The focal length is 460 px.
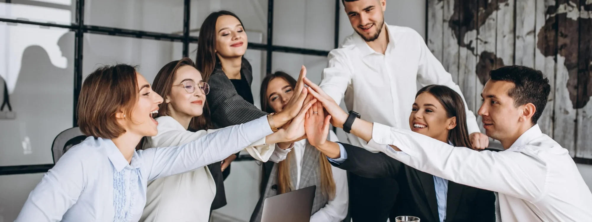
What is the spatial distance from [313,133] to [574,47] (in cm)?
205

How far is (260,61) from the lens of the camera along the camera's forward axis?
3.90 m

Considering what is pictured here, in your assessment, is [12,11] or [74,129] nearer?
[74,129]

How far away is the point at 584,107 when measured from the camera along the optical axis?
9.43ft

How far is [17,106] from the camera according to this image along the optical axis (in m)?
2.91

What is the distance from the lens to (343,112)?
1.79 meters

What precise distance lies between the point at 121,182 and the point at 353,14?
4.90 feet

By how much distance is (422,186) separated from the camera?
1.94 metres

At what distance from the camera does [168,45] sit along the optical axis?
3.45 m

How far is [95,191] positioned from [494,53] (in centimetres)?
294

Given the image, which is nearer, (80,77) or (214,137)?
(214,137)

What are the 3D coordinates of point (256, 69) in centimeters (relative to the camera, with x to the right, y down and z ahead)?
(-33, -35, 389)

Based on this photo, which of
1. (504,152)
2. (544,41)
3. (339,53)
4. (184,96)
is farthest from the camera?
(544,41)

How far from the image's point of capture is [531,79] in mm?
1703

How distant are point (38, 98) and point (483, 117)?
2648 millimetres

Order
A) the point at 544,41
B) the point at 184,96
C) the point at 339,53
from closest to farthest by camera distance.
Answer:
the point at 184,96, the point at 339,53, the point at 544,41

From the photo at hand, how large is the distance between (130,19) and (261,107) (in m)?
1.31

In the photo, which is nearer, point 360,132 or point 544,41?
point 360,132

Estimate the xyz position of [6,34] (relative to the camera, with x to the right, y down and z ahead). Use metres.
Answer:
(-1.78, -0.47, 2.86)

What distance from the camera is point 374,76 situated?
101 inches

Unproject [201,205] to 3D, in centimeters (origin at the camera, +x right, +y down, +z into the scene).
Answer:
(-36, 36, 176)

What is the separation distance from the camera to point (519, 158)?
1.51 meters

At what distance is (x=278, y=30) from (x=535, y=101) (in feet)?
8.56
